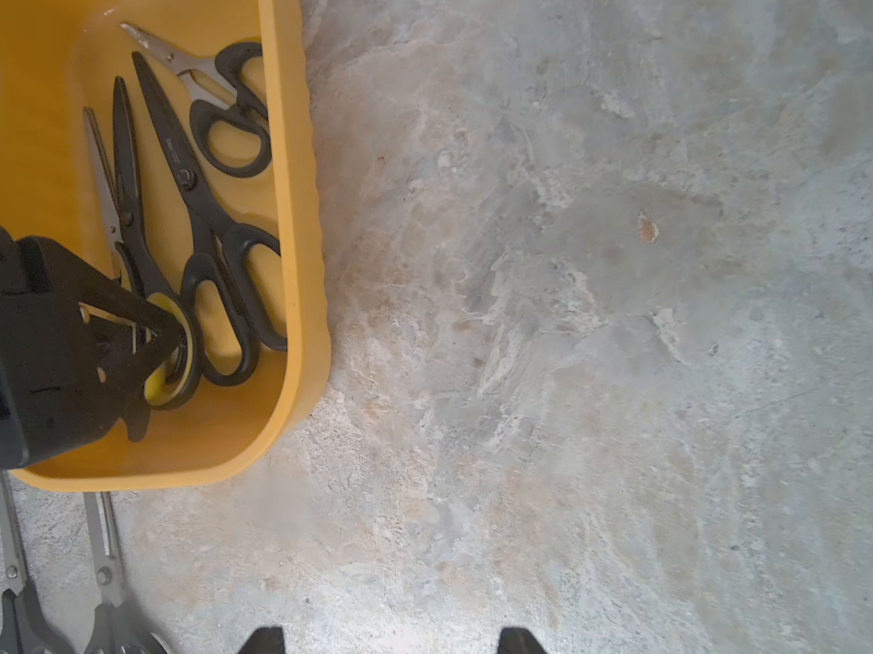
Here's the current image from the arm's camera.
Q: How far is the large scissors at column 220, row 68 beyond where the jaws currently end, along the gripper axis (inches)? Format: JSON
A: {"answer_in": 8.5}
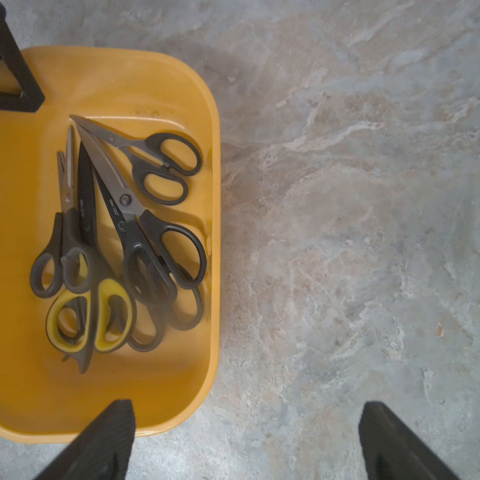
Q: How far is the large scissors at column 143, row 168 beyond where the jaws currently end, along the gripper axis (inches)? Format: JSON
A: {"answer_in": 7.9}
